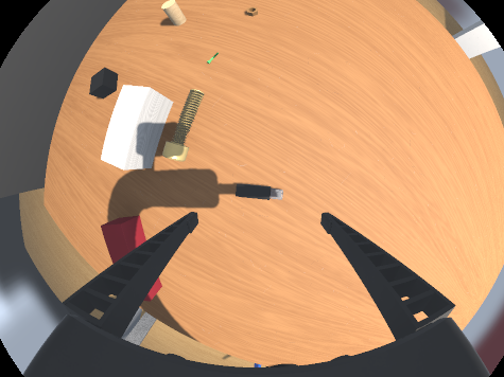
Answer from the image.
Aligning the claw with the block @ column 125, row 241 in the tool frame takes 18 cm left and 6 cm down.
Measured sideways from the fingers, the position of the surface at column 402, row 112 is 22 cm right.
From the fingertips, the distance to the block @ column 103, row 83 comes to 32 cm.
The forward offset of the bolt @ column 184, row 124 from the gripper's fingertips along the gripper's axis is 8 cm.
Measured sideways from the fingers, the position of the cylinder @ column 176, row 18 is 13 cm left.
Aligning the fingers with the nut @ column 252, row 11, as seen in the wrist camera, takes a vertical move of 29 cm up.
